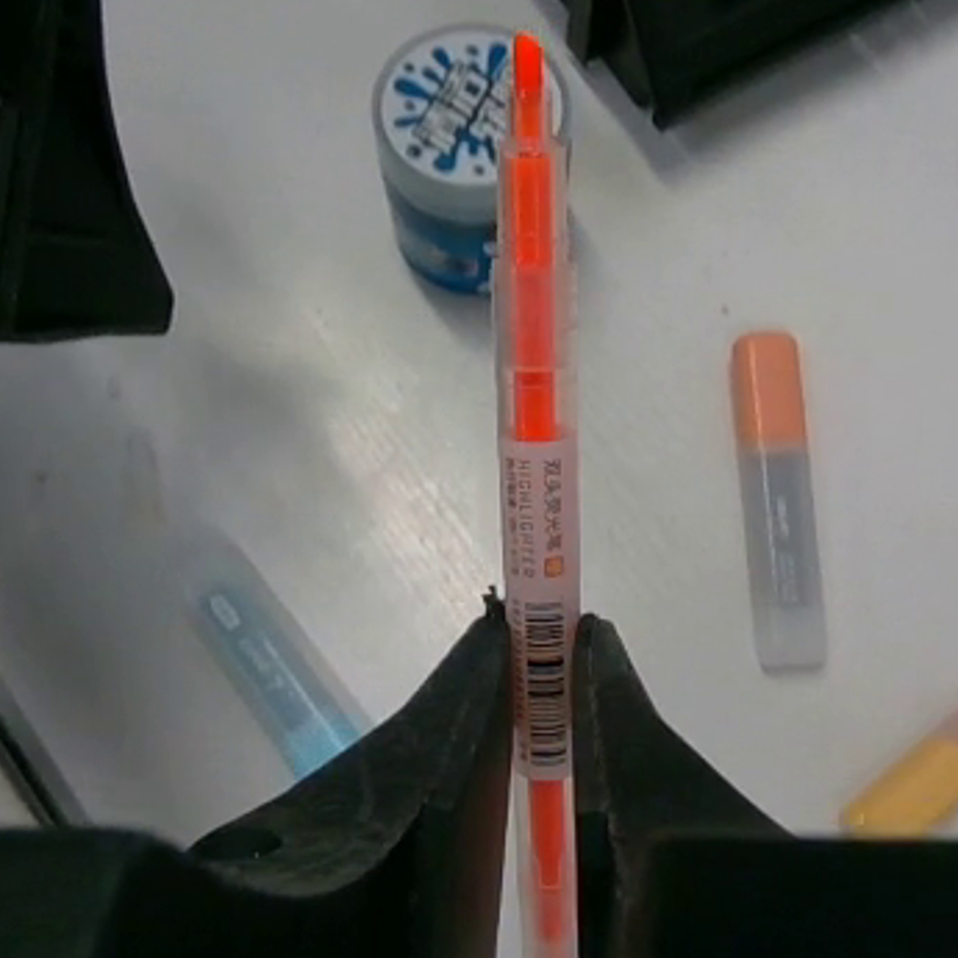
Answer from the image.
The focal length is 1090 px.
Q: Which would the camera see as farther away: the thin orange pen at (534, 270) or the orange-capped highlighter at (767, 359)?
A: the orange-capped highlighter
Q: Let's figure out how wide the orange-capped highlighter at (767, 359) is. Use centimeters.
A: 2.3 cm
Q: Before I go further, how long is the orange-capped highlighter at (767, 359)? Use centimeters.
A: 11.7 cm
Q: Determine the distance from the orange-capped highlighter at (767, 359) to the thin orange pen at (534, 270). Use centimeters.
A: 26.8 cm
